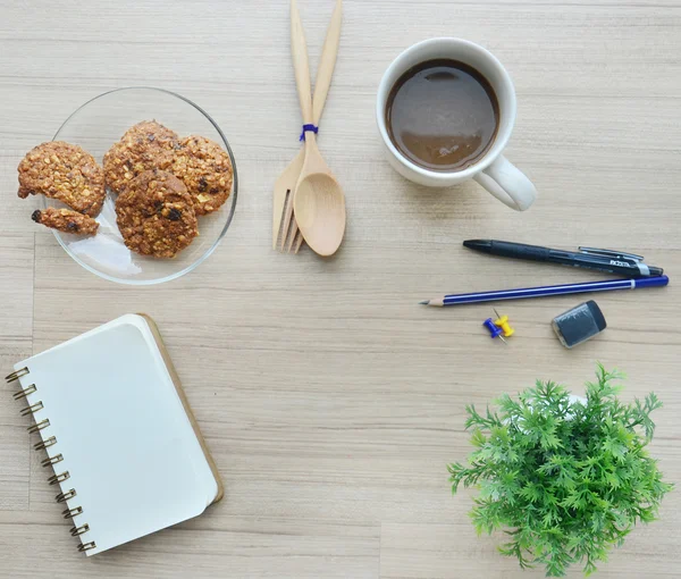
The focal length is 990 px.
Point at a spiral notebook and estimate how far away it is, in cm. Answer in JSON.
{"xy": [118, 433], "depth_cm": 69.0}
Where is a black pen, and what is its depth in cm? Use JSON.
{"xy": [570, 258], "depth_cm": 68.5}
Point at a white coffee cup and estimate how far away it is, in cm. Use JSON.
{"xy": [494, 158], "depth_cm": 61.9}
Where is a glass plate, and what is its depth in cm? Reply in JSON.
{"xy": [97, 142], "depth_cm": 67.9}
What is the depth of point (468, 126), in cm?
64.4
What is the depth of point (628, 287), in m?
0.69
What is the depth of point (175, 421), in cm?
68.6
